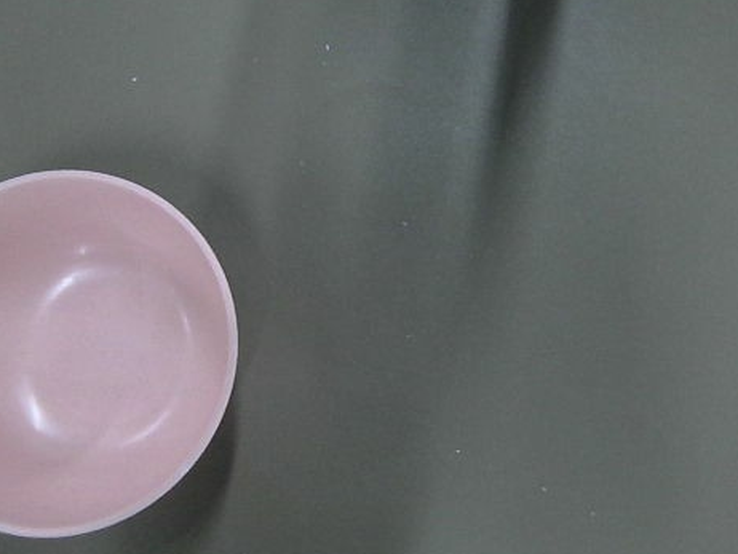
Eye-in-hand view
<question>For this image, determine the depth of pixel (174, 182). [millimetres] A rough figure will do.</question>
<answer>342 mm</answer>
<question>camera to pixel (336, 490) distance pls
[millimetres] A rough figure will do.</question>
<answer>318 mm</answer>
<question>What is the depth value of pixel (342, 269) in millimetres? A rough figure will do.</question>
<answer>332 mm</answer>
